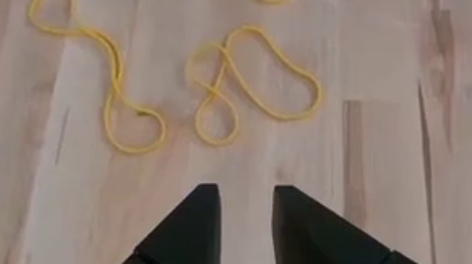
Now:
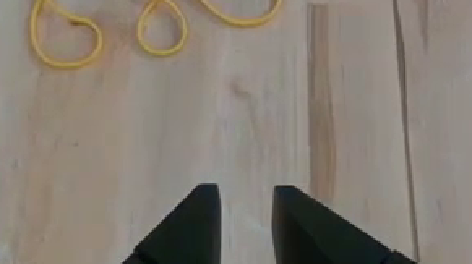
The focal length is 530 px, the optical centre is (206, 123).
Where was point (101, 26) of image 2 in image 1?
[164, 117]
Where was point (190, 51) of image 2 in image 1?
[241, 141]
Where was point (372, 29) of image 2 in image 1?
[400, 126]
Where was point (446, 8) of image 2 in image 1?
[467, 108]
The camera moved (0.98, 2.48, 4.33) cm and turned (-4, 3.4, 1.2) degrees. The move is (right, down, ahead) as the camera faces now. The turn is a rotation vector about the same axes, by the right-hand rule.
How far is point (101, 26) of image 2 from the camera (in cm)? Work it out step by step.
Same point in image 1: (164, 117)
Lens distortion: small
With the camera's turn undone = (164, 117) rotated by (4, -3.4, -1.2) degrees = (131, 81)
Parallax in y = 81 − 26 = 55 px
Pixels from centre = 81 − 123 = -42 px
Depth = (focal length × move down − pixels from centre × move ahead) ÷ parallax = (530 × 2.48 − (-42) × 4.33) ÷ 55 = (1314.4 − (-181.86)) ÷ 55 = 1496.26 ÷ 55 = 27.2 cm
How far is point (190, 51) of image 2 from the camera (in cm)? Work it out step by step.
Same point in image 1: (241, 141)
Lens distortion: small
With the camera's turn undone = (241, 141) rotated by (4, -3.4, -1.2) degrees = (209, 104)
Parallax in y = 104 − 51 = 53 px
Pixels from centre = 104 − 123 = -19 px
Depth = (focal length × move down − pixels from centre × move ahead) ÷ parallax = (530 × 2.48 − (-19) × 4.33) ÷ 53 = (1314.4 − (-82.27)) ÷ 53 = 1396.67 ÷ 53 = 26.4 cm
